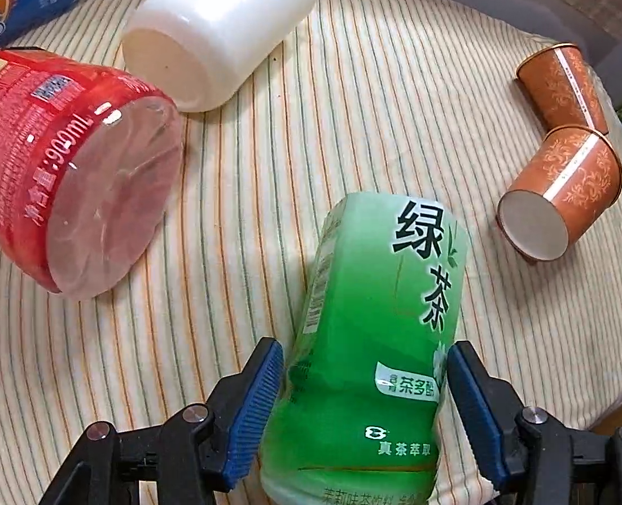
Question: Depth-wise, how much farther is the striped tabletop at (360,99) than the point at (537,430)? Reply in plain English.
Answer: The striped tabletop at (360,99) is farther from the camera than the point at (537,430) by 0.141 m.

Question: Along the viewing direction, how far away is the point at (516,300)? Reply in plain English.
Answer: The point at (516,300) sits 0.188 m from the camera.

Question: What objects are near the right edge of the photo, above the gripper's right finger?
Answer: Two brown paper cups

Question: Is the point at (275,459) more remote from the camera than the point at (304,149)?
Answer: no

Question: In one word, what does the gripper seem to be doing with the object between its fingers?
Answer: Grasping

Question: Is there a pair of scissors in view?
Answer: No, there are no scissors in view.

